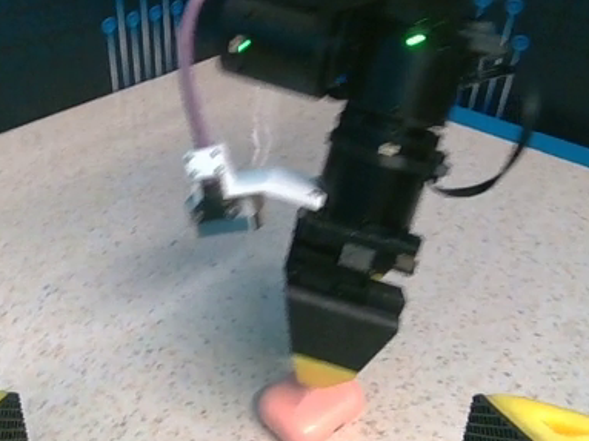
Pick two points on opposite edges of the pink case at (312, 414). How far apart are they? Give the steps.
Real size ≈ 6.1 cm
Edges: (257, 413), (358, 415)
Apparent size = √((358 − 257)² + (415 − 413)²) = 101 px
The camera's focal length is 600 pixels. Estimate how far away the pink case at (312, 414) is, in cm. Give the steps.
Distance from the camera = focal length × real size / apparent size = 600 × 6.1 / 101 = 36.2 cm
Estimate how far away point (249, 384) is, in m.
0.38
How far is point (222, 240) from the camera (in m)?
0.51
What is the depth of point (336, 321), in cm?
29.7
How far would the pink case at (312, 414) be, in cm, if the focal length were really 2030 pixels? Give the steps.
Distance from the camera = focal length × real size / apparent size = 2030 × 6.1 / 101 = 122.6 cm
